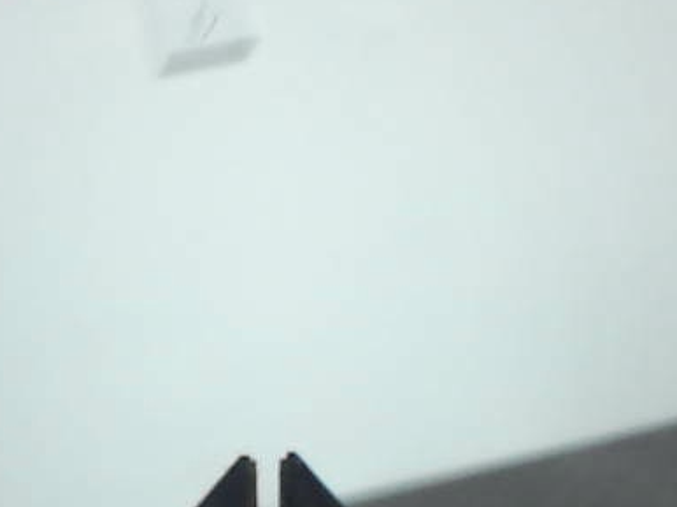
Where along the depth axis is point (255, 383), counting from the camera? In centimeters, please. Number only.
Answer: 74.8
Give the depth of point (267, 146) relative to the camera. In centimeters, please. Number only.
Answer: 72.9
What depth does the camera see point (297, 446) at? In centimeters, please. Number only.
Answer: 76.6
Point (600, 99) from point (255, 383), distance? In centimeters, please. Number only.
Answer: 42.4
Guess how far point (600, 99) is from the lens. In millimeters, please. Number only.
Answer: 788
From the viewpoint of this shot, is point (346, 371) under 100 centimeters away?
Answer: Yes.
